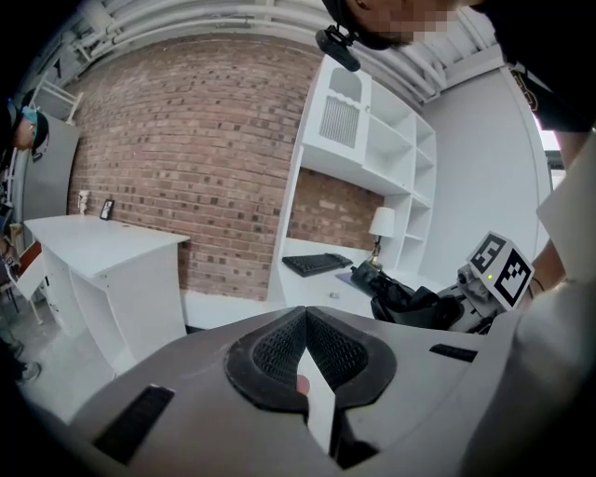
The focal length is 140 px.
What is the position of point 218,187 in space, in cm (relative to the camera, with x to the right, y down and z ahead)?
(-49.2, -29.3, 73.2)

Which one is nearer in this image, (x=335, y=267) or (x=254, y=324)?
(x=254, y=324)

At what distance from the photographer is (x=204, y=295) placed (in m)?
0.81

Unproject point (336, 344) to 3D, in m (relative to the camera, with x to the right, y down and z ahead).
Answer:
(0.020, 0.061, 0.068)

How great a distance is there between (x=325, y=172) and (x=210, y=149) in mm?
710

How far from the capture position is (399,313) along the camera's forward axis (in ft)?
0.49

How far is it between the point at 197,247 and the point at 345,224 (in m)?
0.99

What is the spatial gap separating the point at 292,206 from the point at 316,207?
153 millimetres

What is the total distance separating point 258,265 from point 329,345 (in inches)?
33.89

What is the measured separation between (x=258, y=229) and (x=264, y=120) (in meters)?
0.70

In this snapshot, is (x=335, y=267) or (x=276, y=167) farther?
(x=276, y=167)

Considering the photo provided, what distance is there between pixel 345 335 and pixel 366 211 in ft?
3.52

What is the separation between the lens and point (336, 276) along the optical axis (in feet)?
1.82

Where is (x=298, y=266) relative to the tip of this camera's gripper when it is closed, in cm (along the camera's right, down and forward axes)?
(-2.1, 5.6, 40.7)

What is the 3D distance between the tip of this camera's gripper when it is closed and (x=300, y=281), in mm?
355

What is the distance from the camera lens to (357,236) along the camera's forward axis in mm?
1015

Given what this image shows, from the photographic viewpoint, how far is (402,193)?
2.522ft

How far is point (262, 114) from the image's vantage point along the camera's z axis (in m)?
0.70

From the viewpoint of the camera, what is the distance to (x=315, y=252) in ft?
2.80

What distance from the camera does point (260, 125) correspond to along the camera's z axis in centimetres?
71.9

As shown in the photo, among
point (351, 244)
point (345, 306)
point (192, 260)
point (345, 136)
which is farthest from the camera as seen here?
point (351, 244)

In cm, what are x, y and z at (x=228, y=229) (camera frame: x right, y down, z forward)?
(-44.1, -4.8, 78.9)

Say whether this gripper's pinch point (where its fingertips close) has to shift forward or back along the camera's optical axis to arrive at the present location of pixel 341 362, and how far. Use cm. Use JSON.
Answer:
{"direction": "back", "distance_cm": 4.8}

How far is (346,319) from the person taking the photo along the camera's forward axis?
0.08 metres

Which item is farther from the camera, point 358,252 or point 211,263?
point 358,252

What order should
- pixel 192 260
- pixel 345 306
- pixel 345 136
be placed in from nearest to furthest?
pixel 345 306 < pixel 345 136 < pixel 192 260

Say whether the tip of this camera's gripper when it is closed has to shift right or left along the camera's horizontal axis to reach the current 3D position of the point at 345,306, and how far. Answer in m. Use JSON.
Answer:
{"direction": "right", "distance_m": 0.107}
